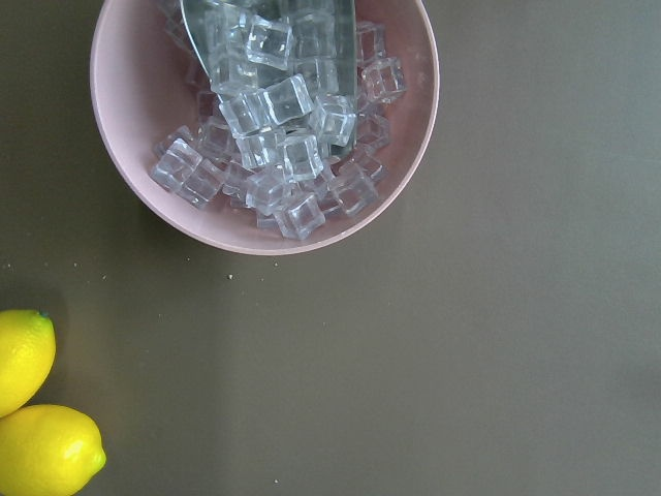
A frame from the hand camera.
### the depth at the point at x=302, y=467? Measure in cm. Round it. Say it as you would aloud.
forty centimetres

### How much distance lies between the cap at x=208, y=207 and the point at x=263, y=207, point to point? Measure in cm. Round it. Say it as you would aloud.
cap not found

